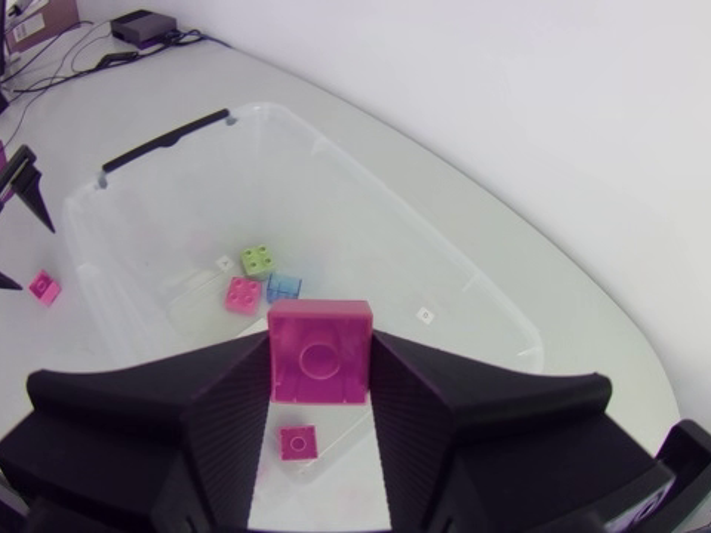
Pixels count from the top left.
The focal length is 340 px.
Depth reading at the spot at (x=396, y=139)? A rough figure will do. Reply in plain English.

The image puts the spot at (x=396, y=139) at a depth of 54 centimetres.

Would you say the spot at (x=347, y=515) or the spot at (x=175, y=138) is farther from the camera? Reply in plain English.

Comparing the spot at (x=175, y=138) and the spot at (x=347, y=515), the more distant object is the spot at (x=347, y=515).

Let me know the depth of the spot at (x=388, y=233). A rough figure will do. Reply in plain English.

From the lens, the spot at (x=388, y=233) is about 23 centimetres away.

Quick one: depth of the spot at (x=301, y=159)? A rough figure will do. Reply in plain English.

In camera coordinates, the spot at (x=301, y=159) has a depth of 25 centimetres.

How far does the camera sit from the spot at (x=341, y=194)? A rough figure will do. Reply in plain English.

The spot at (x=341, y=194) is at a depth of 24 centimetres.

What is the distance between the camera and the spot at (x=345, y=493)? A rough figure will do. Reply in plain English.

The range from the camera to the spot at (x=345, y=493) is 26 centimetres.

